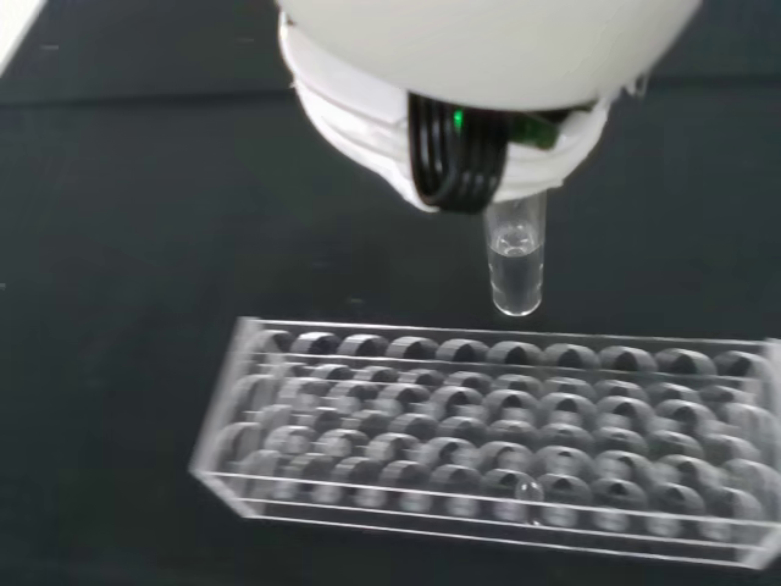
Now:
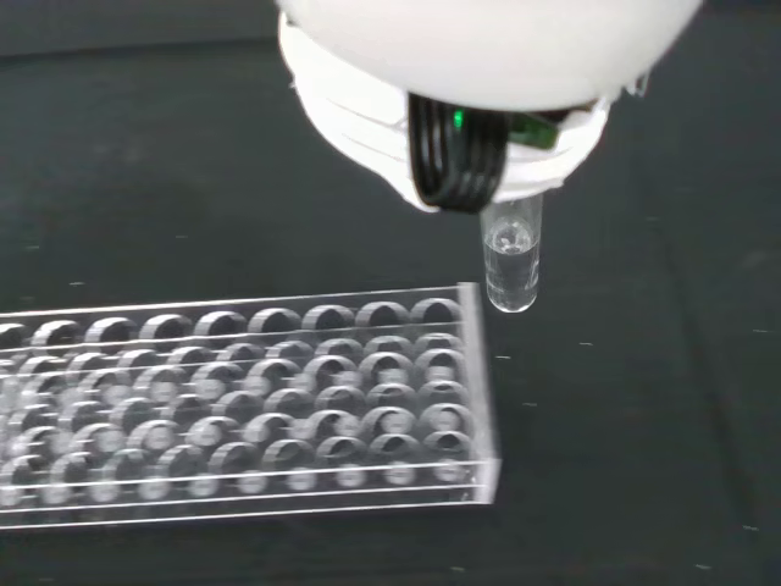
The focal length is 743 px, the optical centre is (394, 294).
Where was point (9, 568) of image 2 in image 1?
[282, 557]
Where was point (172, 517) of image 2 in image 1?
[433, 531]
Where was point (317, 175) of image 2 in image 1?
[574, 216]
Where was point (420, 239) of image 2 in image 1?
[681, 288]
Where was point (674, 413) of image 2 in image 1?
out of view
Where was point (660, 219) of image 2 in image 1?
out of view
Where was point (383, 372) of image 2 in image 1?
[645, 419]
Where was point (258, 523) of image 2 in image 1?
[515, 551]
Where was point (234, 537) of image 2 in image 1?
[492, 561]
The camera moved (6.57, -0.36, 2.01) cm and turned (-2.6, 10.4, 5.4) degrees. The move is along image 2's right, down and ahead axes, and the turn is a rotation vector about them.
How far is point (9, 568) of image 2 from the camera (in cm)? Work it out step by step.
Match in image 1: (282, 557)
Lens distortion: small
With the camera's turn undone = (282, 557) rotated by (2.6, -10.4, -5.4) degrees = (167, 546)
Shift in x = 167 - 9 = 158 px
Pixels from centre = 167 - 394 = -227 px
Depth = (focal length * move right - pixels from centre * move ahead) / shift = (743 * 6.57 - (-227) * 2.01) / 158 = (4881.51 - (-456.27)) / 158 = 5337.78 / 158 = 33.8 cm
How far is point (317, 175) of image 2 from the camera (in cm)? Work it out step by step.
Match in image 1: (574, 216)
Lens distortion: small
With the camera's turn undone = (574, 216) rotated by (2.6, -10.4, -5.4) degrees = (427, 174)
Shift in x = 427 - 317 = 110 px
Pixels from centre = 427 - 394 = 33 px
Depth = (focal length * move right - pixels from centre * move ahead) / shift = (743 * 6.57 - 33 * 2.01) / 110 = (4881.51 - 66.33) / 110 = 4815.18 / 110 = 43.8 cm
